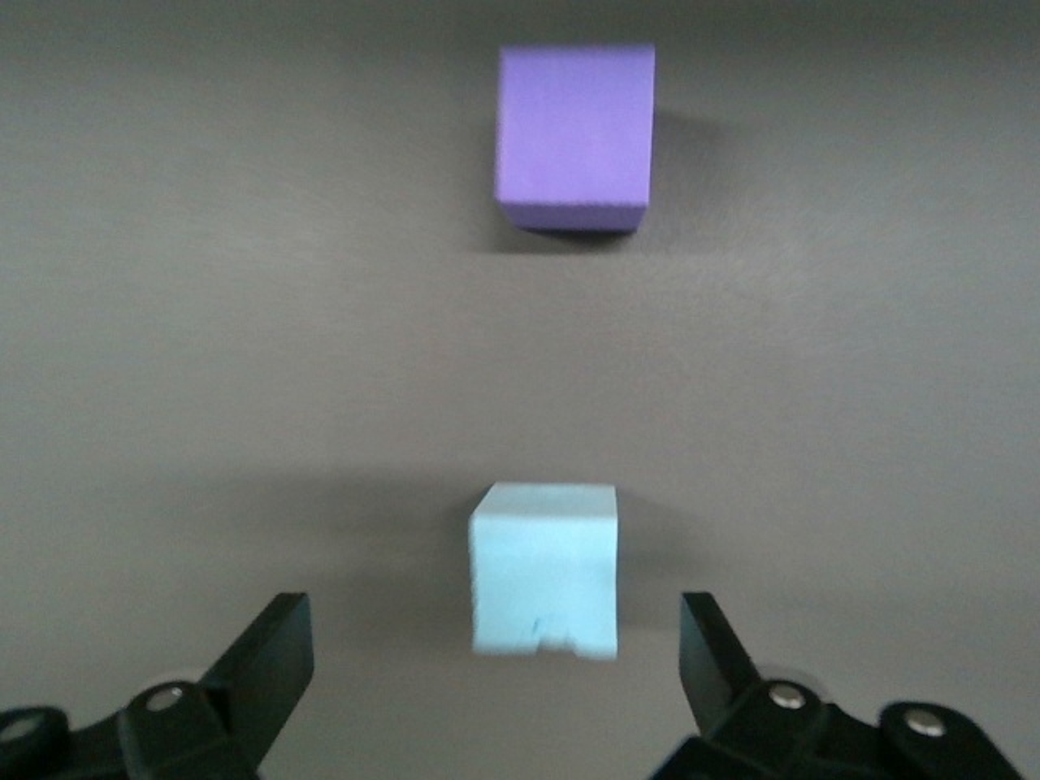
| the blue block located at x=546, y=569 width (real) | 5.8 cm |
| dist the blue block located at x=546, y=569 to the purple block located at x=576, y=137 | 17.1 cm |
| lens-to-blue block located at x=546, y=569 distance | 24.7 cm |
| camera depth of the purple block located at x=576, y=137 | 24.9 cm |
